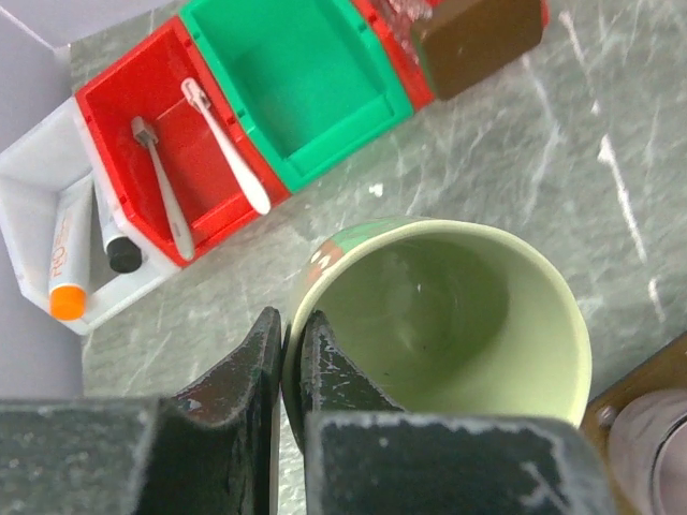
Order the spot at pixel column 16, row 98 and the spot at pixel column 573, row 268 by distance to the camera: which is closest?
spot at pixel column 573, row 268
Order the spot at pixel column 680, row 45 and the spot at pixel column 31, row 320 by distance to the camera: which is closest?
spot at pixel column 680, row 45
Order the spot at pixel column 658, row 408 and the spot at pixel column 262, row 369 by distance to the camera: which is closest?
spot at pixel column 262, row 369
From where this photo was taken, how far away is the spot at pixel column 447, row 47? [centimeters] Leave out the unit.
28.9
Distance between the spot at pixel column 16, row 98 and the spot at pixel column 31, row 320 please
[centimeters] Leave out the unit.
24.2
